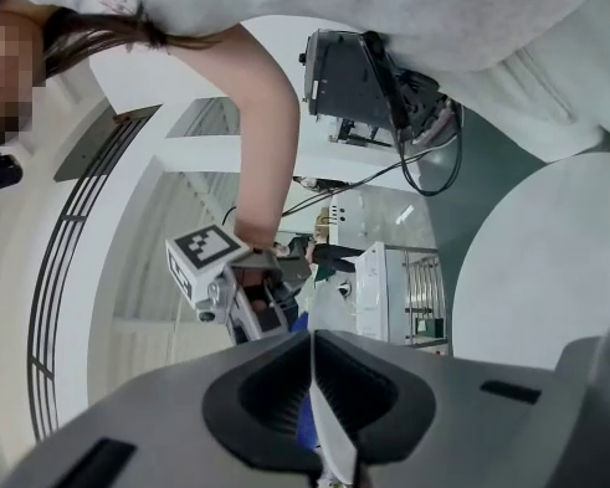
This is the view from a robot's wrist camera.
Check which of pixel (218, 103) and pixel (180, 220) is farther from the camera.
Pixel (218, 103) is deeper.
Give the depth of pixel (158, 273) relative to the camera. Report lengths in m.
Its depth is about 1.86 m.
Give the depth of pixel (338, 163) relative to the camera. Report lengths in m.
Close to 1.46 m.
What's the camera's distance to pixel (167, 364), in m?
Estimated at 1.86 m.
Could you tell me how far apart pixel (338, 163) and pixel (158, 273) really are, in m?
Best guess: 2.26 m.
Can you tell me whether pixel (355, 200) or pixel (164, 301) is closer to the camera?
Closer: pixel (164, 301)
